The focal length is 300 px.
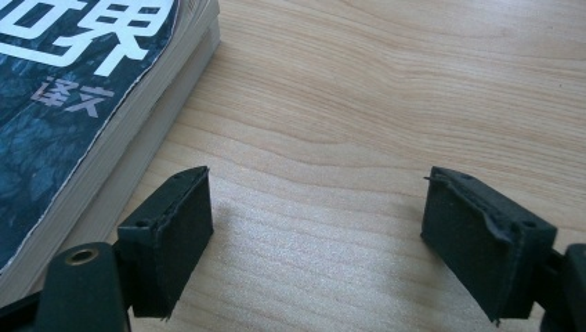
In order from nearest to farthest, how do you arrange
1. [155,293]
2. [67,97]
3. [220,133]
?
[155,293] → [67,97] → [220,133]

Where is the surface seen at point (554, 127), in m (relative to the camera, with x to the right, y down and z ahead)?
(0.108, -0.015, 0.123)

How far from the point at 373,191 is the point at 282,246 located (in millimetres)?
38

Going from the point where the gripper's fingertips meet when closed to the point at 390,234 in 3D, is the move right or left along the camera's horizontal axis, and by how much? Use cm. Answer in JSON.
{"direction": "right", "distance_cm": 2.4}

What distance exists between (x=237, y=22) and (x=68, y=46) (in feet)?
0.254

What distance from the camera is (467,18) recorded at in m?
0.156

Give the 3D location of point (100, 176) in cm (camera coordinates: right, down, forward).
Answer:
(-5.7, 0.3, 8.8)

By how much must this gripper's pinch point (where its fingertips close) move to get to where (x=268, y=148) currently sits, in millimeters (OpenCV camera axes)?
(-18, -13, 6)

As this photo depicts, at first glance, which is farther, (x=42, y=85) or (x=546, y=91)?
(x=546, y=91)

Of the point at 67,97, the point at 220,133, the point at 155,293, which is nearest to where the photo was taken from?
the point at 155,293

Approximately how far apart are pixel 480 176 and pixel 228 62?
4.60 inches

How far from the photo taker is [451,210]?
7.5 cm

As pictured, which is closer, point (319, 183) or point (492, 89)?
point (319, 183)

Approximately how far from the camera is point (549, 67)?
0.139 m

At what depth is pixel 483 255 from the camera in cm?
6.6

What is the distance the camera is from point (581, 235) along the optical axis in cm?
10.1

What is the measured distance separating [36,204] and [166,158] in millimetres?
45

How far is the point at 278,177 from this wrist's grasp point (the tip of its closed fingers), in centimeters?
1.4

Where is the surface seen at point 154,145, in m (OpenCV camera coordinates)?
(-0.053, -0.008, 0.115)

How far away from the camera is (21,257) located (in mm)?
70

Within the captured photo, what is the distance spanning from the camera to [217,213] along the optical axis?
0.347 feet

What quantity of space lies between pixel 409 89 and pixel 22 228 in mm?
141

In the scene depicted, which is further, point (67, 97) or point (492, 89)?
point (492, 89)

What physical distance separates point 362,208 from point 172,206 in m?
0.065

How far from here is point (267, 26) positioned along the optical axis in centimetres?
15.4

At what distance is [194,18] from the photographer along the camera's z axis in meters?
0.111

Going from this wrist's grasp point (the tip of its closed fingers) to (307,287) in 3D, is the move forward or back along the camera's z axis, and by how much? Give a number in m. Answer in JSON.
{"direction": "back", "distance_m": 0.018}
